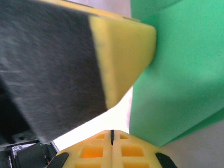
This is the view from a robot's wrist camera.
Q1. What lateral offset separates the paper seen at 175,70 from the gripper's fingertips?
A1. That's 3.0 centimetres to the right.

